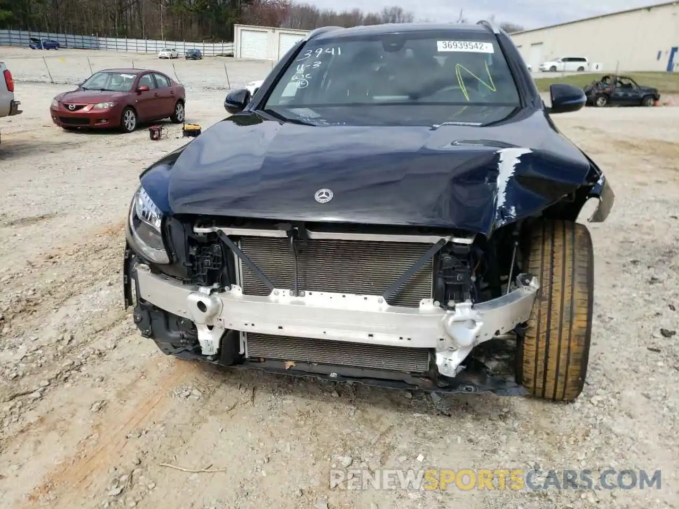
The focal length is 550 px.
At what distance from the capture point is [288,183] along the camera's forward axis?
2264 millimetres

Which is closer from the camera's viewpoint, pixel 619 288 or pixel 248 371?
pixel 248 371

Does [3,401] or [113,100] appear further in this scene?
[113,100]

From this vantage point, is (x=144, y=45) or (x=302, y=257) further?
(x=144, y=45)

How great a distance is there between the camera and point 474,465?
2.37 metres

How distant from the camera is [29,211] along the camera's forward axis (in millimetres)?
6055

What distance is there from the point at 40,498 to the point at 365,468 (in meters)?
1.30

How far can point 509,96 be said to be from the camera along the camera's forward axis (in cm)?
333

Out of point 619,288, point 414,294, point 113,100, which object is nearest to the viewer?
point 414,294

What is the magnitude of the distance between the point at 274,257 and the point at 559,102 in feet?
7.56

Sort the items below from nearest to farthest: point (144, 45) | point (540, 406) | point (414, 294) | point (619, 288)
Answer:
point (414, 294)
point (540, 406)
point (619, 288)
point (144, 45)

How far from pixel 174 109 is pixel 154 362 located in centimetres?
1256

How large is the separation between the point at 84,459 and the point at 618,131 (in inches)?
565

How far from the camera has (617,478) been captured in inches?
89.9

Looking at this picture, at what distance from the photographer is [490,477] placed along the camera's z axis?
2309mm

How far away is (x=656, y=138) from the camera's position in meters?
12.6

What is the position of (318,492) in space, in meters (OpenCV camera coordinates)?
(-0.08, 0.96, 2.22)

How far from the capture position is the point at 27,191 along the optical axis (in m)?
6.96

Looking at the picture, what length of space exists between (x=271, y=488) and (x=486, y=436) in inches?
39.8

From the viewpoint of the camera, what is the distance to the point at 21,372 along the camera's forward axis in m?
3.01

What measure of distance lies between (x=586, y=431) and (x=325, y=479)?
1.23 meters

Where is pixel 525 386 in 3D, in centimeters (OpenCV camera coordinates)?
(88, 63, 262)

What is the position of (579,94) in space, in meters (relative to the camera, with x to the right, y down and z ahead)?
(1.53, -1.02, 3.52)
